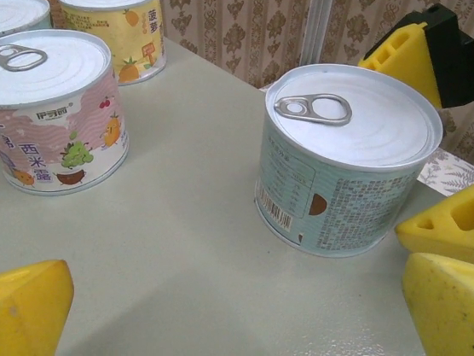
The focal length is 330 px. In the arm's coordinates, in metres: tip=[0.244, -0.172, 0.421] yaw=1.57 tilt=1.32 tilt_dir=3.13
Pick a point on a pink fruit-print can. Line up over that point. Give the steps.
Pink fruit-print can: at (38, 93)
Where the gripper would land: (232, 348)
Offset right in the image ≈ -0.090 m
Offset up in the image ≈ 0.084 m
Image right, in the arm's axes = (cos(yaw), sin(yaw)) = (cos(1.57), sin(1.57)) = (0.001, 1.000)
Image up, in the arm's axes = (-sin(yaw), cos(yaw)) = (-1.000, 0.001)
Move = offset right × image right + offset up × image up = -0.090 × (0.001, 1.000) + 0.084 × (-1.000, 0.001) = (-0.084, -0.090) m
Target = tip + move = (0.244, -0.172) + (-0.084, -0.090) = (0.160, -0.262) m
Length of the move = √((-0.084)² + (-0.090)²) = 0.123 m
Lined up before the move (within 0.02 m)? 0.123 ≥ 0.02, so no
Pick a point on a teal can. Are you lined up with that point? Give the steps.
Teal can: at (351, 136)
Where the gripper would land: (232, 348)
Offset right in the image ≈ 0.047 m
Offset up in the image ≈ 0.056 m
Image right, in the arm's axes = (cos(yaw), sin(yaw)) = (cos(1.57), sin(1.57)) = (0.001, 1.000)
Image up, in the arm's axes = (-sin(yaw), cos(yaw)) = (-1.000, 0.001)
Move = offset right × image right + offset up × image up = 0.047 × (0.001, 1.000) + 0.056 × (-1.000, 0.001) = (-0.056, 0.047) m
Target = tip + move = (0.244, -0.172) + (-0.056, 0.047) = (0.188, -0.125) m
Length of the move = √((-0.056)² + 0.047²) = 0.073 m
Lined up (within 0.02 m)? 0.073 ≥ 0.02, so no
